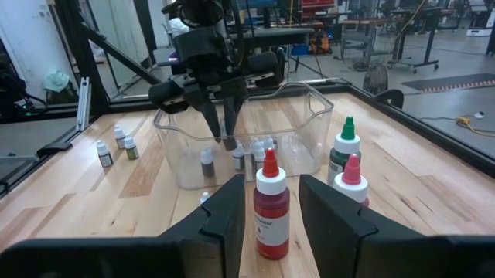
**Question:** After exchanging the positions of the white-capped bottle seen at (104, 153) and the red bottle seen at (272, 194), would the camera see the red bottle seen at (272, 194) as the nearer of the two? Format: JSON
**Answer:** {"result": "no"}

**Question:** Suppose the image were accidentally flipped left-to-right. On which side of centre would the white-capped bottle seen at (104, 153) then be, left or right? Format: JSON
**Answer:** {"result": "right"}

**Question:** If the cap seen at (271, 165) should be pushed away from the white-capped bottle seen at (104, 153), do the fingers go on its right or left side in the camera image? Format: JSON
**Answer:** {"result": "left"}

